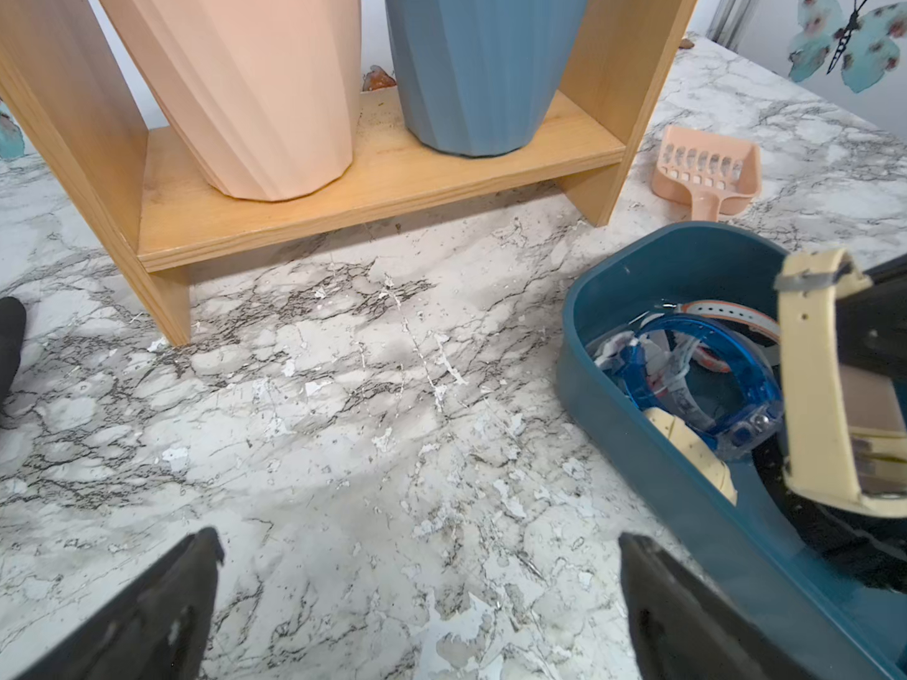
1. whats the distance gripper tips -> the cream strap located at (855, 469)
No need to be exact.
14 cm in a straight line.
